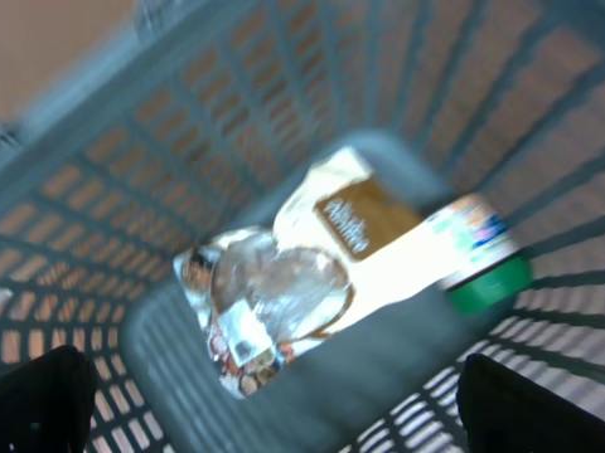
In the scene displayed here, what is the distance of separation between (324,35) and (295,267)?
0.631 ft

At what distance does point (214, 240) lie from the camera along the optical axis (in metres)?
0.403

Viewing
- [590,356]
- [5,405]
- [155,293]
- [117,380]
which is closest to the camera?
[5,405]

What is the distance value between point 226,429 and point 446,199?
12.01 inches

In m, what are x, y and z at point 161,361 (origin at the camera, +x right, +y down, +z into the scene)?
(-0.145, 0.139, 0.410)

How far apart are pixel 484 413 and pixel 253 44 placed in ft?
0.753

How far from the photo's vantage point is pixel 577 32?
20.4 cm

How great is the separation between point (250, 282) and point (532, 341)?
225 millimetres

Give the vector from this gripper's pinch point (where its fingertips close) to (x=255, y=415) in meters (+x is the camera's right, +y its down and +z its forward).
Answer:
(-0.037, 0.146, 0.290)

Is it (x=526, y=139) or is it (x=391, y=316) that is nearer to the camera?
(x=526, y=139)

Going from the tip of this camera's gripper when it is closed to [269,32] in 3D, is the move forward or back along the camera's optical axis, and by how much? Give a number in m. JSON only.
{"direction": "forward", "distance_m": 0.152}

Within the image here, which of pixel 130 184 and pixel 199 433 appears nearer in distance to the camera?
pixel 130 184

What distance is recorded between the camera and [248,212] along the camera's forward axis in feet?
1.377

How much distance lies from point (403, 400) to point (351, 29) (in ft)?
1.011

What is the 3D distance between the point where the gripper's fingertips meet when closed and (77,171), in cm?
20.3

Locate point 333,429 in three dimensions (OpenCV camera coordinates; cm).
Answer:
(2.7, 18.4, 37.2)

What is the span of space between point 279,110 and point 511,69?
0.512ft

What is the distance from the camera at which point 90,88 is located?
202 millimetres

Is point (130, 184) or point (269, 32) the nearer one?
point (269, 32)

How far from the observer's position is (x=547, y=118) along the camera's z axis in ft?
0.819

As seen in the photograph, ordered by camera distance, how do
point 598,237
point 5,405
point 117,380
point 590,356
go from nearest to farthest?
point 5,405, point 590,356, point 598,237, point 117,380

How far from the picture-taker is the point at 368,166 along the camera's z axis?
424 millimetres

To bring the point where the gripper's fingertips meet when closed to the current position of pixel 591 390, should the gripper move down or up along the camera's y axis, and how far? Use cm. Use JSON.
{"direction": "down", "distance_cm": 4.3}

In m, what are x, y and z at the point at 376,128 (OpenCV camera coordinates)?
(0.073, -0.099, 0.421)

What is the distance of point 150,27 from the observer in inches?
7.84

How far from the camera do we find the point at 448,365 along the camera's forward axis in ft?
1.196

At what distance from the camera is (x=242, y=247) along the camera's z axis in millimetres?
389
